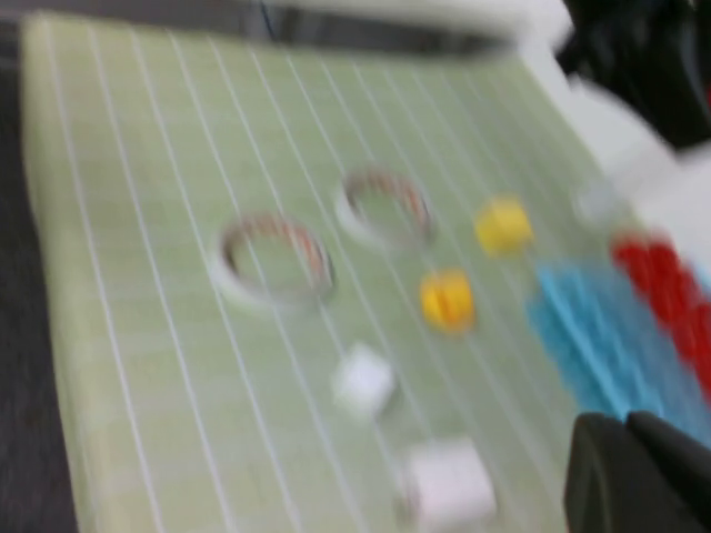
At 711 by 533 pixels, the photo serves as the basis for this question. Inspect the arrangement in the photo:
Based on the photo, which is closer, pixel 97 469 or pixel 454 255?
pixel 97 469

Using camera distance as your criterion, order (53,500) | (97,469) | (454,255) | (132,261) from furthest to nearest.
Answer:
1. (53,500)
2. (454,255)
3. (132,261)
4. (97,469)

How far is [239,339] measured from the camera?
462mm

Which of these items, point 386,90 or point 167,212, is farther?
point 386,90

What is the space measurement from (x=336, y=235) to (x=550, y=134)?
327 mm

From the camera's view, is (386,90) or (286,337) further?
(386,90)

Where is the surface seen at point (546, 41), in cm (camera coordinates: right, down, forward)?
(23.7, -27.8, 80.7)

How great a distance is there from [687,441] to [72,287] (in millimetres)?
414

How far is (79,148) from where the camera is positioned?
0.512 m

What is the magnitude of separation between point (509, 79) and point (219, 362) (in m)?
0.517

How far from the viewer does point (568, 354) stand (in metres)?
0.557

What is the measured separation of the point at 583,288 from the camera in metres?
0.552

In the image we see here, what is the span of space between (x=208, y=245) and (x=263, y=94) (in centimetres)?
18.9

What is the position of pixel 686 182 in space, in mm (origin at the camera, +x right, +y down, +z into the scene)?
(350, -95, 700)

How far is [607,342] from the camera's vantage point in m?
0.524

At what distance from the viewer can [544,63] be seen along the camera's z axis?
0.813 m

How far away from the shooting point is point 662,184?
0.718 meters

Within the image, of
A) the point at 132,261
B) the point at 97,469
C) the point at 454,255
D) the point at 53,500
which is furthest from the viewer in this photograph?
the point at 53,500

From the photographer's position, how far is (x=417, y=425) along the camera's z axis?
469 millimetres

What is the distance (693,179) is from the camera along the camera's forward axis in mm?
694

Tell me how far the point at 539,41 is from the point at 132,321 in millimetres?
612

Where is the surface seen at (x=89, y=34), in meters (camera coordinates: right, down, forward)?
(-0.223, -0.208, 0.586)

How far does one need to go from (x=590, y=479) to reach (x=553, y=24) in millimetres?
794
